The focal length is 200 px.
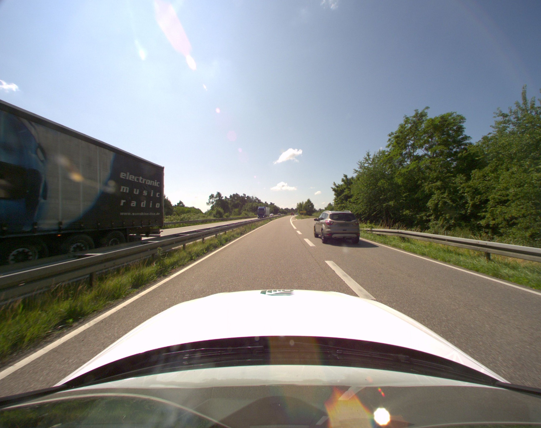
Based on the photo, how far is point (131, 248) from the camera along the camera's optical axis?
5824 millimetres

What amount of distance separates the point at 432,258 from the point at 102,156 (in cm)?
1161

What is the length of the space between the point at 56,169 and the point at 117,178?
6.65 ft

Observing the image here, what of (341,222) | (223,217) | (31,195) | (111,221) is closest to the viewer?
(31,195)

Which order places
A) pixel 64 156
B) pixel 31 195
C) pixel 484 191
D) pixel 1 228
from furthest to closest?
1. pixel 484 191
2. pixel 64 156
3. pixel 31 195
4. pixel 1 228

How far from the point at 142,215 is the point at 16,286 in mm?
6524

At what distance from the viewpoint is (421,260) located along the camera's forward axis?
642 cm

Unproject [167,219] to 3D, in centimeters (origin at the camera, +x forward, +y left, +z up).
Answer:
(1074, 566, -36)

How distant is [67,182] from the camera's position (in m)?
5.64

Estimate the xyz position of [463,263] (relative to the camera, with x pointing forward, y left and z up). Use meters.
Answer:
(5.91, -5.51, -1.45)

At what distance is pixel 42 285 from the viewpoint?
9.84ft

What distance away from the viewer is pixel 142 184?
28.6 ft

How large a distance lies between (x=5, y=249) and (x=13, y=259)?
1.79 feet

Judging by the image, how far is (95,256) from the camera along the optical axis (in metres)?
4.27

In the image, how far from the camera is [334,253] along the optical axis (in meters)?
7.85

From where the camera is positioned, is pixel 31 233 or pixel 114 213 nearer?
pixel 31 233

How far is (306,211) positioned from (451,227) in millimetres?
45710

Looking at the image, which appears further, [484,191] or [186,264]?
[484,191]

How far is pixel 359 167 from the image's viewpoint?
24.6m

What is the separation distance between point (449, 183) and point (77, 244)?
2372cm

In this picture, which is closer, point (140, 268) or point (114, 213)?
point (140, 268)

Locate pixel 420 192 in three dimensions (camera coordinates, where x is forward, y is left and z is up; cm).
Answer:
(2003, -1444, 197)

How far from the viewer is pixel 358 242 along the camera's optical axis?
9.82 metres
